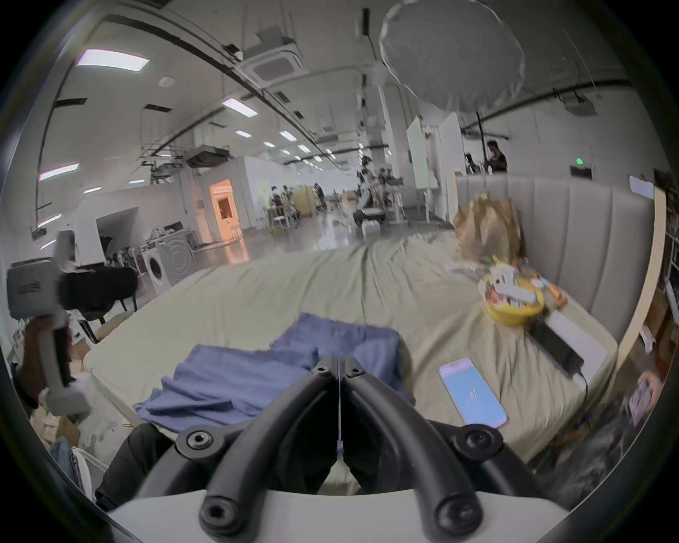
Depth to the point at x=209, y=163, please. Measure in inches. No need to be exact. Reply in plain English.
From where the picture was taken, the point at x=209, y=163 is about 226 inches away.

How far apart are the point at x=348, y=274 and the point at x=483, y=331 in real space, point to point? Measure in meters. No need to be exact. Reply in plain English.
As the crow flies, the point at x=348, y=274 to the point at x=483, y=331 is 0.54 meters.

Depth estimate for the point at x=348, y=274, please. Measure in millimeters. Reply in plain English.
The point at x=348, y=274 lies at roughly 802 millimeters from the camera.

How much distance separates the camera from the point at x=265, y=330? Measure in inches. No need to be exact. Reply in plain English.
Relative to the camera, the point at x=265, y=330 sits at a depth of 21 inches.

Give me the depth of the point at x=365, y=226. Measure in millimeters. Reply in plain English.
The camera is separated from the point at x=365, y=226 by 3596 millimeters.

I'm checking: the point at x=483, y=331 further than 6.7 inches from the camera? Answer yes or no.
yes

